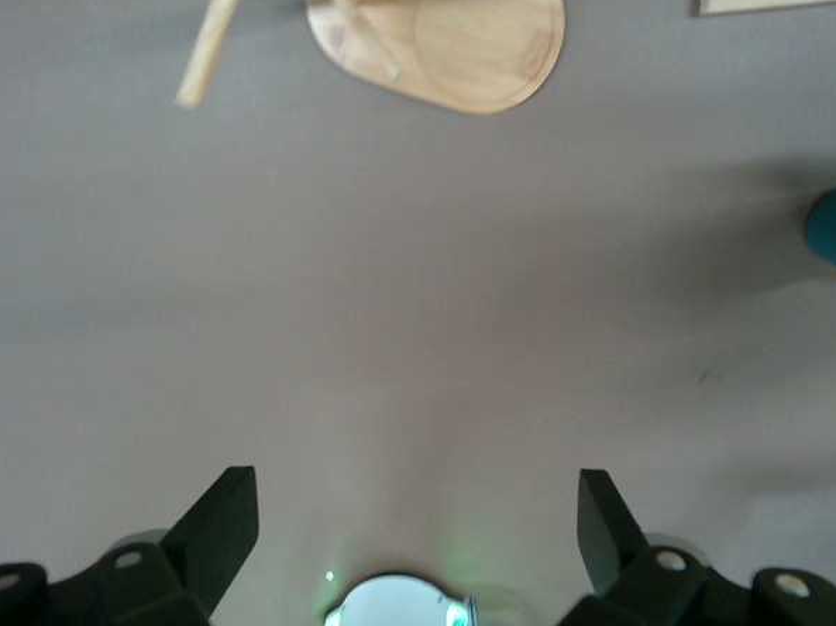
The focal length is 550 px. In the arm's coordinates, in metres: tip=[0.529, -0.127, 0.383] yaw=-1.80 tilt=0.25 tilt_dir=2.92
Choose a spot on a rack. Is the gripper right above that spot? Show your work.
Rack: pixel (463, 20)
Going straight down, the gripper lands at: (439, 225)
Offset right in the image ~ 0.024 m
Offset up in the image ~ 0.180 m
Image right, in the arm's axes = (cos(yaw), sin(yaw)) = (cos(-1.80), sin(-1.80)) = (-0.227, -0.974)
Image up, in the arm's axes = (-sin(yaw), cos(yaw)) = (0.974, -0.227)
Move = offset right * image right + offset up * image up = 0.024 * (-0.227, -0.974) + 0.180 * (0.974, -0.227) = (0.170, -0.064) m
New position = tip + move = (0.529, -0.127) + (0.170, -0.064) = (0.699, -0.191) m
Length of the move = sqrt(0.170**2 + (-0.064)**2) = 0.182 m
Lined up (within 0.02 m)? 0.182 >= 0.02, so no
